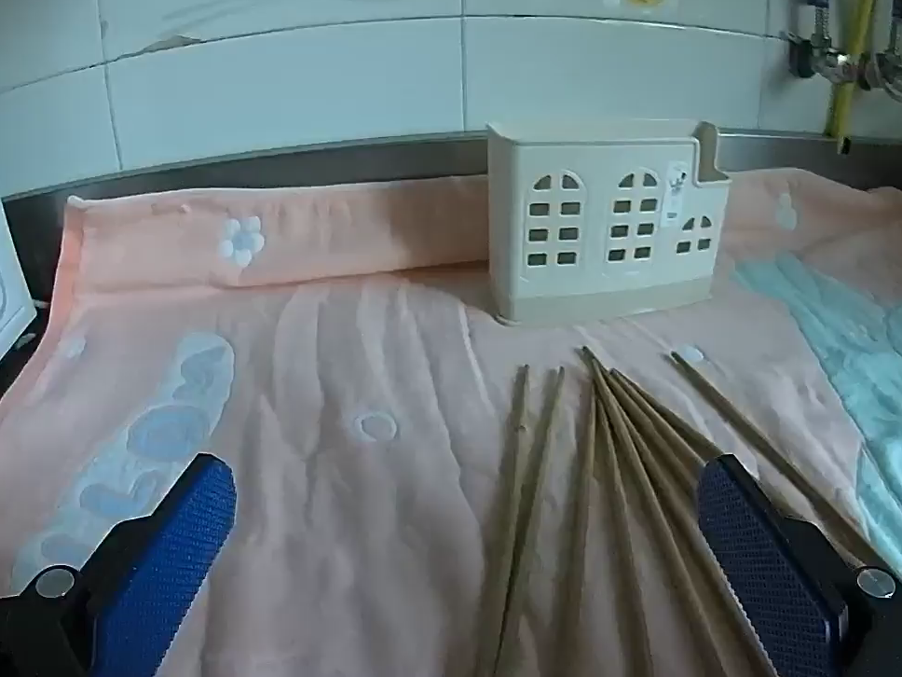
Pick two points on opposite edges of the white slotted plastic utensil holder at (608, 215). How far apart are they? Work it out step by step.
Actual size ≈ 15.3 cm
Opposite edges: (606, 122), (613, 315)
Size in the image = √((613 − 606)² + (315 − 122)²) = 193 px
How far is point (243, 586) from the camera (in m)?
0.230
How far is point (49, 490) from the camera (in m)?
0.267
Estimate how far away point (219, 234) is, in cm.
47.3
